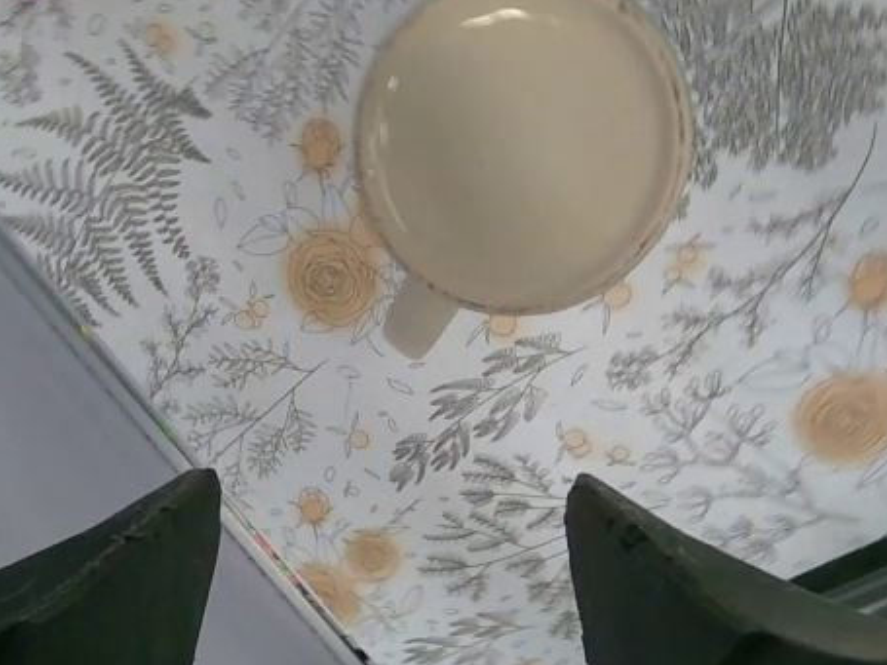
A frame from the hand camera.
1. Would nudging the camera leftward bring the leaf-print tray @ (796, 383) closer to the middle of the view?
(A) yes
(B) no
(B)
2. Which way should a virtual pan shift the view, left or right, so that the leaf-print tray @ (796, 383) drifts toward the edge?
(A) left
(B) right
(A)
3. If the true camera distance of the handle were mistakenly recorded as the distance of the cream mug, would the recorded value for the cream mug be too low or too high?
(A) too low
(B) too high
(B)
